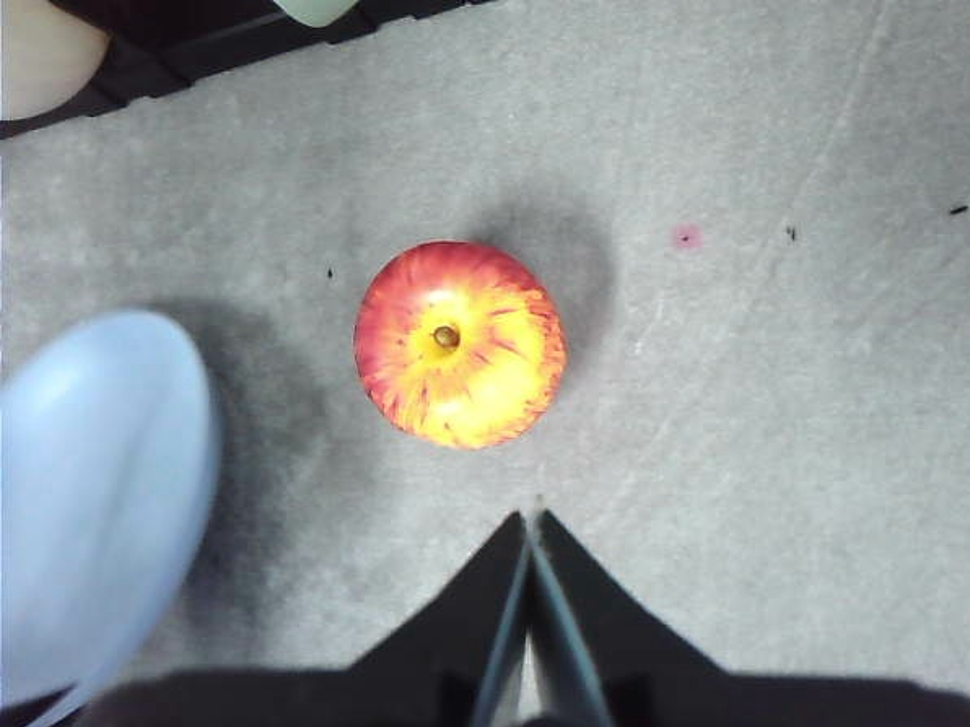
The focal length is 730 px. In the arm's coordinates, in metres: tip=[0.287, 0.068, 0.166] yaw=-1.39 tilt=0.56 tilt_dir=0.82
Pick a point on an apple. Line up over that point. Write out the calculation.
Apple: at (459, 345)
Spot straight below the gripper: (675, 483)
Gap right in the image ≈ -0.063 m
Gap up in the image ≈ 0.047 m
Image right, in the arm's axes = (cos(yaw), sin(yaw)) = (cos(-1.39), sin(-1.39)) = (0.180, -0.984)
Image up, in the arm's axes = (-sin(yaw), cos(yaw)) = (0.984, 0.180)
Move = gap right * image right + gap up * image up = -0.063 * (0.180, -0.984) + 0.047 * (0.984, 0.180) = (0.035, 0.070) m
New position = tip + move = (0.287, 0.068) + (0.035, 0.070) = (0.322, 0.138) m
Length of the move = sqrt(0.035^2 + 0.070^2) = 0.078 m
Already lined up (within 0.02 m)? 0.078 >= 0.02, so no
